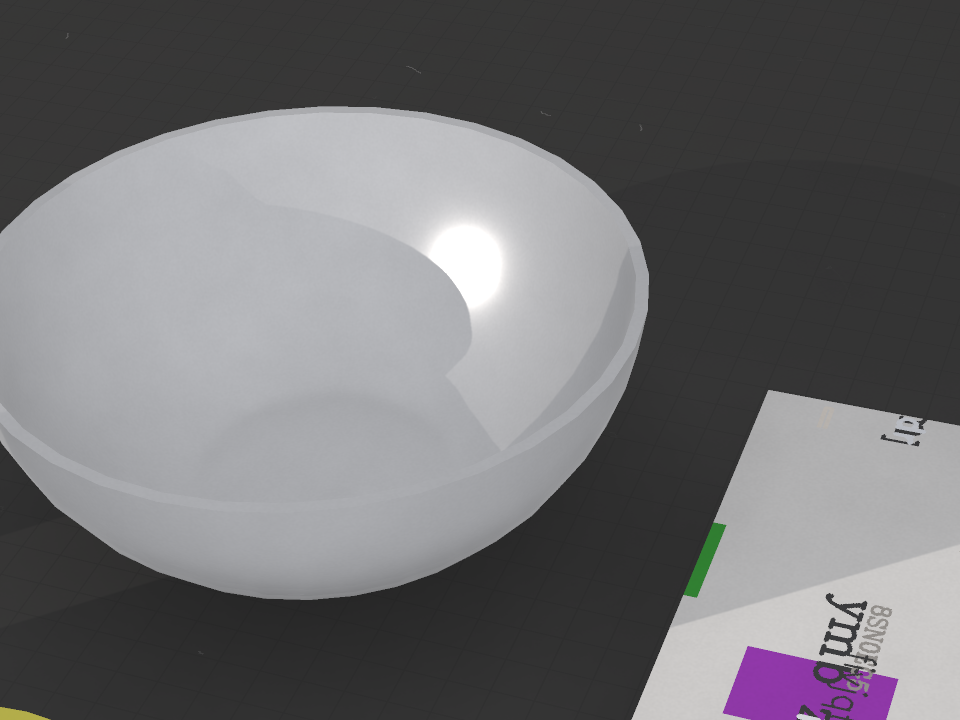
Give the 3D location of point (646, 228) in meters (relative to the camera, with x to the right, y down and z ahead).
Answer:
(0.047, -0.037, 0.660)

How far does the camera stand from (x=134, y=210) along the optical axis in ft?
1.946

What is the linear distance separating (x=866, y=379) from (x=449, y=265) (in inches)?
4.36

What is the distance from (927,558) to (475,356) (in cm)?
13.9

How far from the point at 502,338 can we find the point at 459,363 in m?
0.013

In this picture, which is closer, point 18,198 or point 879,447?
point 879,447

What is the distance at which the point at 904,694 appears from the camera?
0.475 meters

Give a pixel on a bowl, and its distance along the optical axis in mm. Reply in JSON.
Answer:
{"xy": [314, 344], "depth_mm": 607}

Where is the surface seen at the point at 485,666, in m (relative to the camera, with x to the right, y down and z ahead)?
(0.001, 0.068, 0.525)

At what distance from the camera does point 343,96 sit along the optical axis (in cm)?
72.2

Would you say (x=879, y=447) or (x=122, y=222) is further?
(x=122, y=222)

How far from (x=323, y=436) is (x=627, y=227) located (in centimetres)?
9.4

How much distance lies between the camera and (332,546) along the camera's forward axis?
0.487 m

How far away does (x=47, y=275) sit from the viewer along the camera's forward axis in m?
0.574

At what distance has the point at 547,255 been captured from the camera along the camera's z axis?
585 millimetres

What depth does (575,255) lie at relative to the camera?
0.576 m

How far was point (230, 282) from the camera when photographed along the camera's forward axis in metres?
0.607

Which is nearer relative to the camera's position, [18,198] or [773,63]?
[18,198]
